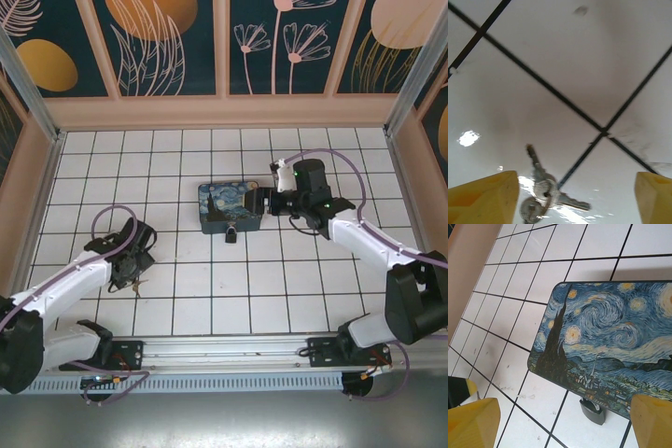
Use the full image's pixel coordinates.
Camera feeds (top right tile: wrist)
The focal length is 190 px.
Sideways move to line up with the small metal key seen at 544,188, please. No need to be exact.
Left by 2 centimeters.

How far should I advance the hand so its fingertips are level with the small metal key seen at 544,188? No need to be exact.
2 centimeters.

